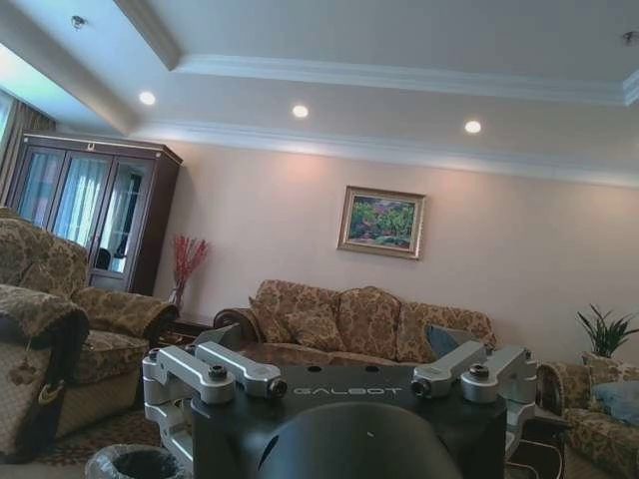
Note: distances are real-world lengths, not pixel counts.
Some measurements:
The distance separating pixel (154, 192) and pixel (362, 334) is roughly 2.38 meters.
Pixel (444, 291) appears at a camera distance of 3.66 meters.
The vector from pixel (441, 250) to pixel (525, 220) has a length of 0.84 meters.
